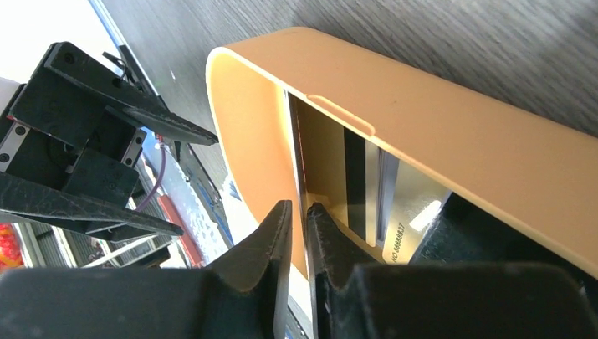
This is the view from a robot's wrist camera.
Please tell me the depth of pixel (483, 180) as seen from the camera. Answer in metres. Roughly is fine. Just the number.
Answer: 0.07
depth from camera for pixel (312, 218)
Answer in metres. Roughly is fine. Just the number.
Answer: 0.12
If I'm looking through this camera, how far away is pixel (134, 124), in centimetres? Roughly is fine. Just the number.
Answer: 30
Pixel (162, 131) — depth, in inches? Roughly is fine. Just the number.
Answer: 11
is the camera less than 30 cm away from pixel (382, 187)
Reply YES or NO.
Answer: YES.
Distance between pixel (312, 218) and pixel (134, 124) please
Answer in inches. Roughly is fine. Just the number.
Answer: 9
